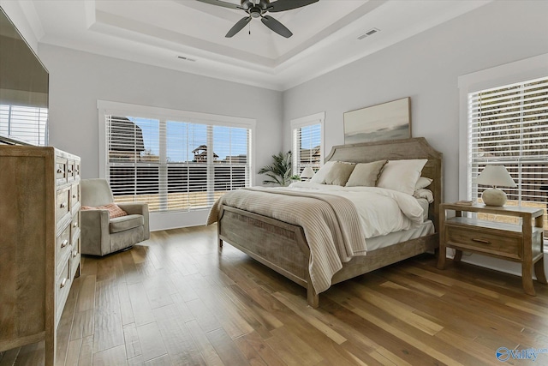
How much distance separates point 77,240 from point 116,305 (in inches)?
31.6

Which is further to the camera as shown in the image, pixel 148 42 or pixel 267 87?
pixel 267 87

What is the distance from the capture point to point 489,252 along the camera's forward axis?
2.53 metres

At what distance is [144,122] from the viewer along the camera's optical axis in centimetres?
469

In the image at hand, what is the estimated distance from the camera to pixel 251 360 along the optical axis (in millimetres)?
1542

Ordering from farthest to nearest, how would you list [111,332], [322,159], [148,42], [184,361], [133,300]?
1. [322,159]
2. [148,42]
3. [133,300]
4. [111,332]
5. [184,361]

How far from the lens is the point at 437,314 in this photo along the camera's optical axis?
203cm

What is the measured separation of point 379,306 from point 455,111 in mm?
2536

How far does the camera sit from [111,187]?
4.46 meters

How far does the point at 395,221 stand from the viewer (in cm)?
269

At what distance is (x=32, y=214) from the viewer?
139 centimetres

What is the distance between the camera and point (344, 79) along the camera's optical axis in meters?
4.77

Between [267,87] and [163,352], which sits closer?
[163,352]

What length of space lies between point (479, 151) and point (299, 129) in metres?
3.44

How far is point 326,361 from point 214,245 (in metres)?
2.59

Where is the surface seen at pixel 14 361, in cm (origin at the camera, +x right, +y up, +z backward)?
(-145, -100, -154)

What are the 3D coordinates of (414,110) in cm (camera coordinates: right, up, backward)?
(192, 99, -375)

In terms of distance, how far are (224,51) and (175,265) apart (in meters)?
3.47

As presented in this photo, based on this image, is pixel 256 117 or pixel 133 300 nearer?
pixel 133 300

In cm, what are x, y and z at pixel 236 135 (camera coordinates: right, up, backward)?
(-77, 100, -573)

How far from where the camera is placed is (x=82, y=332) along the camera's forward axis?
1.81 m

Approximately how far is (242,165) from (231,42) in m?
2.34

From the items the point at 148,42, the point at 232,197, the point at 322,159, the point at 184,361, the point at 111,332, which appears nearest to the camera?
the point at 184,361
